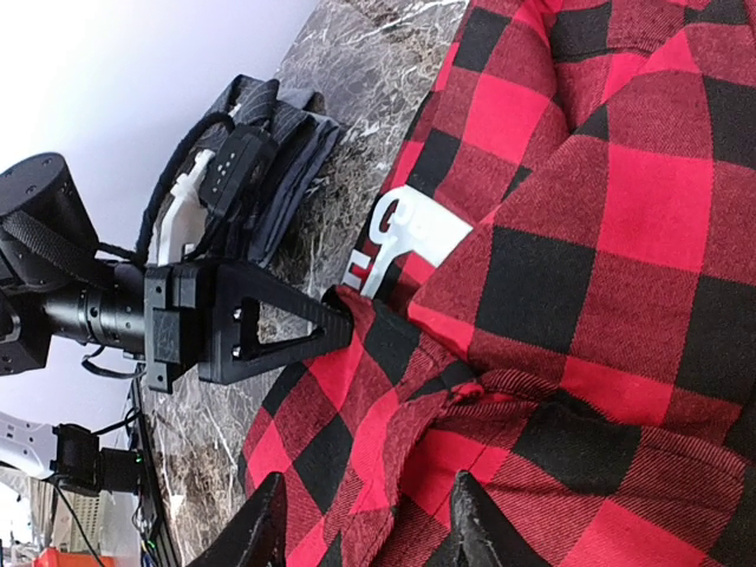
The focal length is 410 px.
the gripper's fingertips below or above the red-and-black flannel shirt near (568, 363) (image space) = Below.
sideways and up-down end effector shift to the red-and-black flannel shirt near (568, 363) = 2.7 inches to the right, then 0.3 inches up.
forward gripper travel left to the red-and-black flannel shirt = 1.6 inches.
